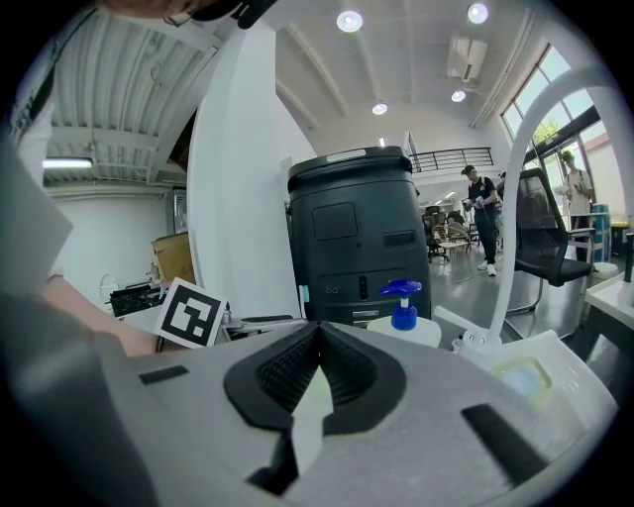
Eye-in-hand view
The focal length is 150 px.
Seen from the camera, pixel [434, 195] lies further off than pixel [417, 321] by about 4864 mm.
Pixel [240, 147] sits 355 mm from the camera.
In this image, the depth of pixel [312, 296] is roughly 589 mm.
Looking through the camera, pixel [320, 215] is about 549 mm away.
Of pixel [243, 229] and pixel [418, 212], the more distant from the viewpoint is pixel [418, 212].
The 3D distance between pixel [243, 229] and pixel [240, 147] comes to 247 mm.
